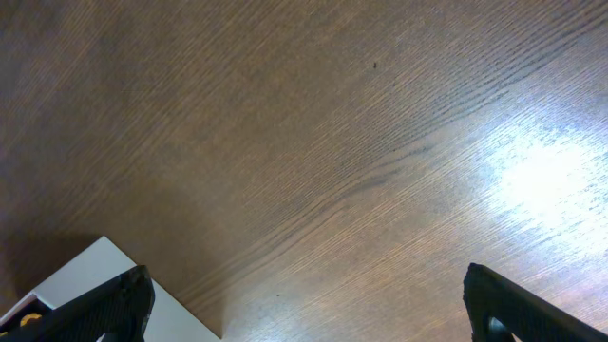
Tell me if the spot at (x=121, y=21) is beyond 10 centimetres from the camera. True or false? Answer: True.
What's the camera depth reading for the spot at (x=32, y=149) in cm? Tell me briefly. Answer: About 32.1 centimetres from the camera.
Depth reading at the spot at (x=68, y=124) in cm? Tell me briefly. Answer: Looks like 30.9 centimetres.
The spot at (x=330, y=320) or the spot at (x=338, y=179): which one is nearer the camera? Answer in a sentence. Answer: The spot at (x=338, y=179) is closer to the camera.
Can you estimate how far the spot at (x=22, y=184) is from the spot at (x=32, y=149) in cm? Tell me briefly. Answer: Roughly 4.7 centimetres in a straight line.
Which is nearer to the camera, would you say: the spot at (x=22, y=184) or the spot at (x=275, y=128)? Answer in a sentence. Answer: That's the spot at (x=275, y=128).
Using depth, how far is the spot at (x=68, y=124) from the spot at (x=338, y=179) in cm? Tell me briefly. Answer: Roughly 27.7 centimetres in a straight line.
